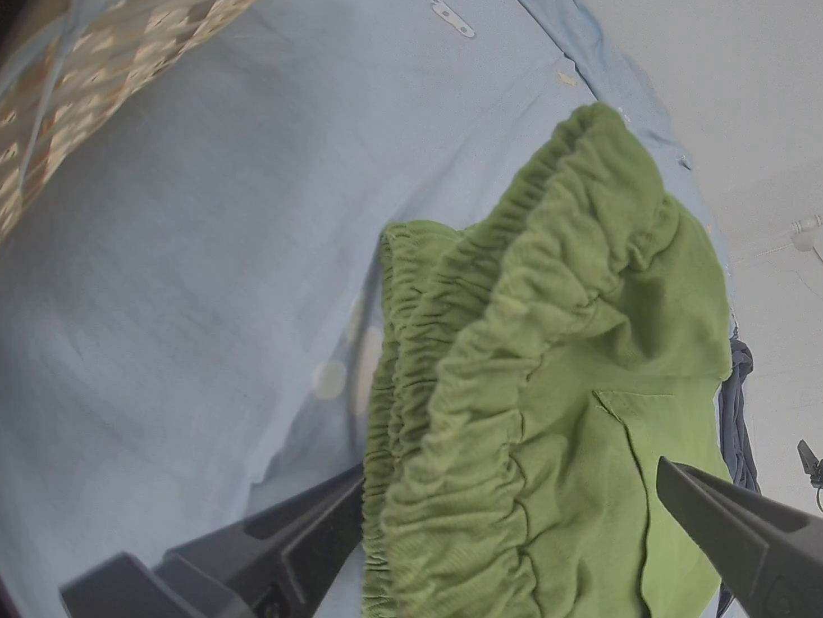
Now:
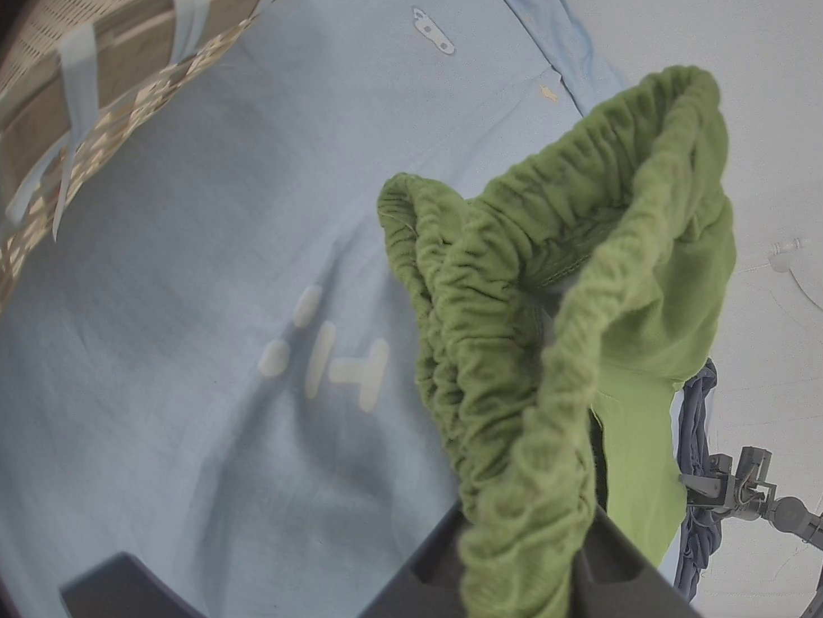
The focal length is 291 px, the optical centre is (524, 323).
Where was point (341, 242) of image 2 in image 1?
[386, 224]
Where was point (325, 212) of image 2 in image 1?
[365, 190]
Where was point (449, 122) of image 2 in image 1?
[483, 102]
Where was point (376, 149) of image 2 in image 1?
[414, 125]
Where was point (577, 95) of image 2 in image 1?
[592, 82]
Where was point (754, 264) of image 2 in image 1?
[777, 244]
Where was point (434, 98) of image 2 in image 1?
[464, 78]
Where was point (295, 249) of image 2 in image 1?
[332, 232]
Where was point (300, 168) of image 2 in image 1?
[332, 142]
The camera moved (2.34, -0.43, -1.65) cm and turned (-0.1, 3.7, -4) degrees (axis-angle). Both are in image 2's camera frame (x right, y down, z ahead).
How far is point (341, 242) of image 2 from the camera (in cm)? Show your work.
Same point in image 1: (386, 224)
Lens distortion: too large to triangulate
Depth by eye ≈ 10.1 cm
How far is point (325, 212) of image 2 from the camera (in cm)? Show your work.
Same point in image 1: (365, 190)
Lens distortion: too large to triangulate
Depth by eye ≈ 9.7 cm
